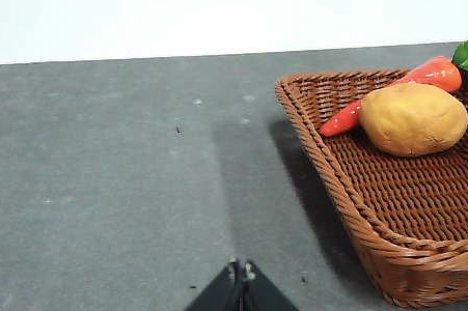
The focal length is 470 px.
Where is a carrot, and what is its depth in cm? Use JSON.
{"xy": [442, 72], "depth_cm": 45.1}
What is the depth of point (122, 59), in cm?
71.6
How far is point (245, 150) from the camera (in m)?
0.462
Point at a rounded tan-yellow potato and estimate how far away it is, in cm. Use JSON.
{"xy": [407, 118], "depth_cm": 39.6}
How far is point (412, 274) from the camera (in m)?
0.253
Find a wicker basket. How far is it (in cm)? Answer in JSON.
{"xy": [463, 222], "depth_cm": 34.8}
